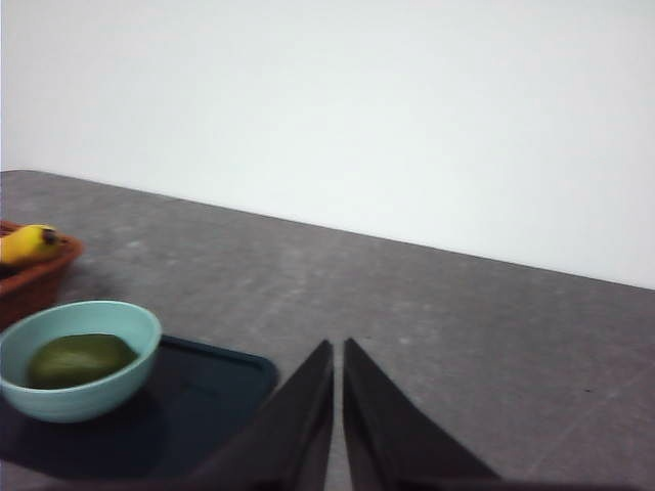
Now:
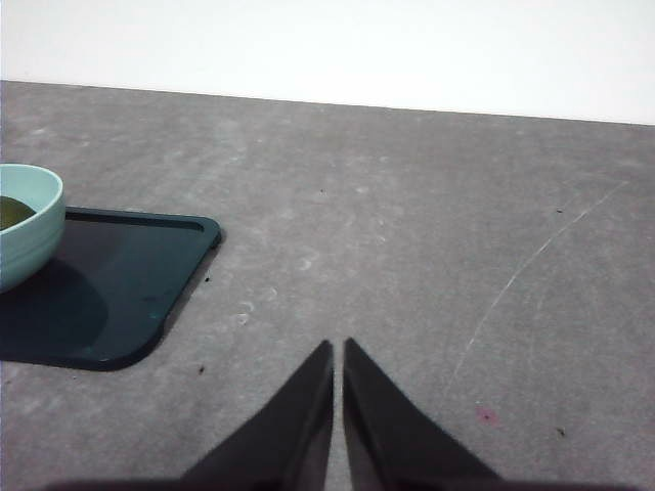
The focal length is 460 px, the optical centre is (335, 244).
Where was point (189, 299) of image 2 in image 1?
hidden
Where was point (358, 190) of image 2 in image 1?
[401, 341]
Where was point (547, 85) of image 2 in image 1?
[587, 248]
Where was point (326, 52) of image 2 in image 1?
[386, 197]
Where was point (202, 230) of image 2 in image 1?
[261, 372]
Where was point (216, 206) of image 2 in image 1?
[275, 343]
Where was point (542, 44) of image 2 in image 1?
[584, 213]
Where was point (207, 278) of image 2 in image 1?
hidden
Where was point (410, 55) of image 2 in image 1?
[460, 208]
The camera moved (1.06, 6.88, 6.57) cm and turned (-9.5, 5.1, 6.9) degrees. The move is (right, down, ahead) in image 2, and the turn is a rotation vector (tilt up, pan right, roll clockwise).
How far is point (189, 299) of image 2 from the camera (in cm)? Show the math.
In image 1: hidden, so can't triangulate
Depth by eye ≈ 31.6 cm
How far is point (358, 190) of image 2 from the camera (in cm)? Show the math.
In image 1: (401, 341)
Lens distortion: small
Corrected for the turn = (401, 341) rotated by (9.5, -5.1, -6.9) degrees = (365, 257)
Parallax in y = 257 − 190 = 67 px
Pixels from centre = 257 − 244 = 13 px
Depth = (focal length × move down − pixels from centre × move ahead) / parallax = (460 × 6.88 − 13 × 6.57) / 67 = (3164.8 − 85.41) / 67 = 3079.39 / 67 = 46.0 cm
